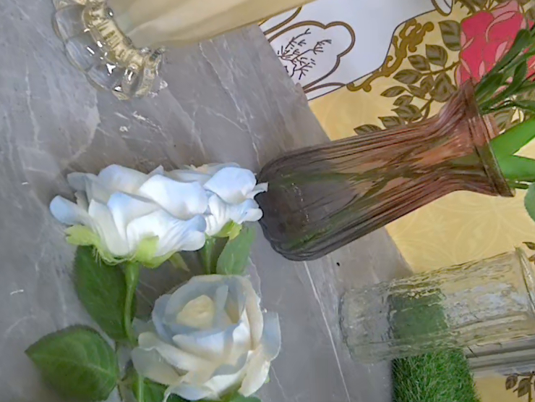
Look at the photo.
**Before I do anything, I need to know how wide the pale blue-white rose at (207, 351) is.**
7.0 centimetres.

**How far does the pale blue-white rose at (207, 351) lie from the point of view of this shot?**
25.1 centimetres.

